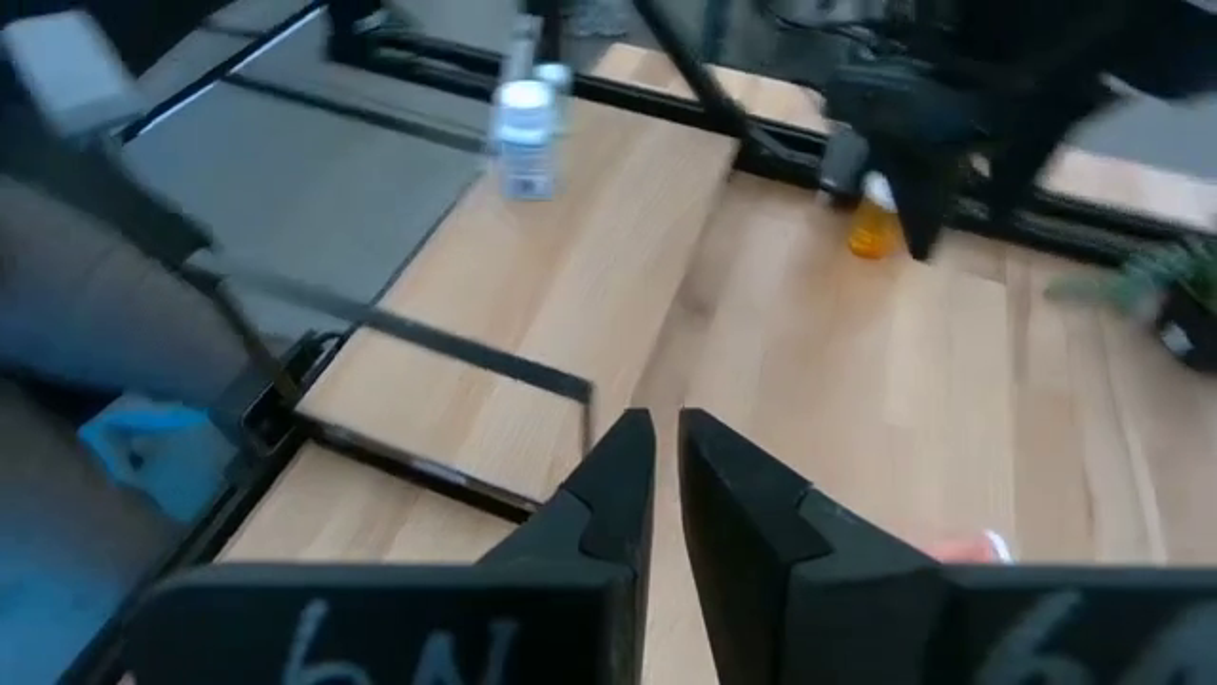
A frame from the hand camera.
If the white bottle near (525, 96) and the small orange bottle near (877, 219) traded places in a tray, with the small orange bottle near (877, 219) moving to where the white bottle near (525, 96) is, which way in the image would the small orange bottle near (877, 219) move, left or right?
left
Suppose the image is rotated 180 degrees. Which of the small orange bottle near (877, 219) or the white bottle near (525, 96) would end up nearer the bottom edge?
the white bottle
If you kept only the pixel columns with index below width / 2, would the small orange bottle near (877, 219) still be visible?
no
